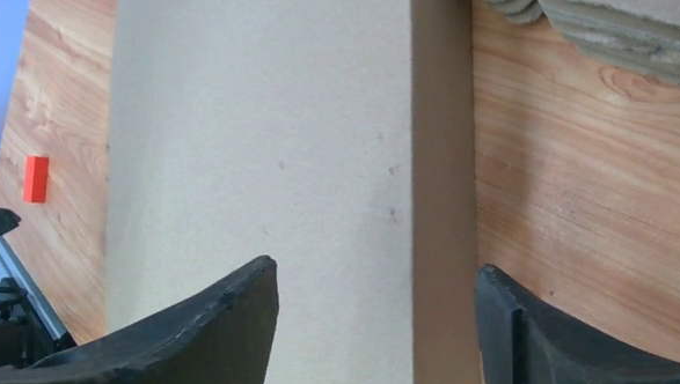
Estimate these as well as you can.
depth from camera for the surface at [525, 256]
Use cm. 20.9 centimetres
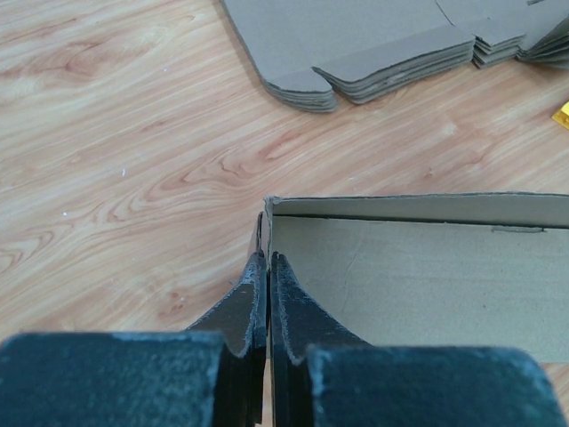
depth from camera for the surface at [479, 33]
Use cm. 43.6 centimetres
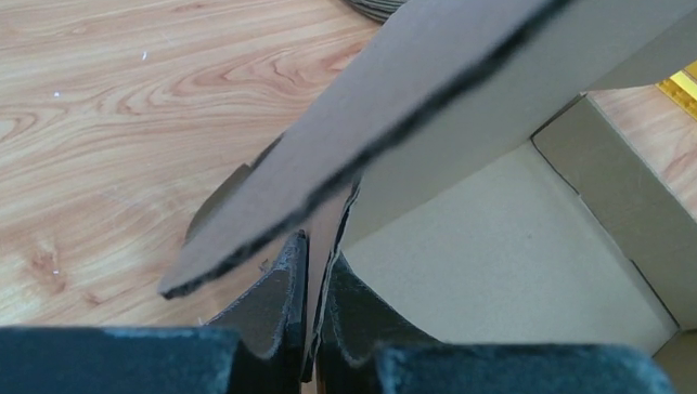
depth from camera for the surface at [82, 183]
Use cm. 27.7 centimetres
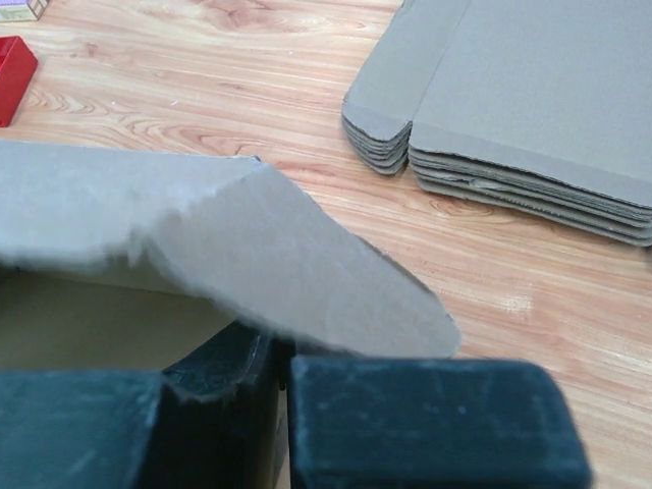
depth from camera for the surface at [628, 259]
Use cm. 30.5 centimetres
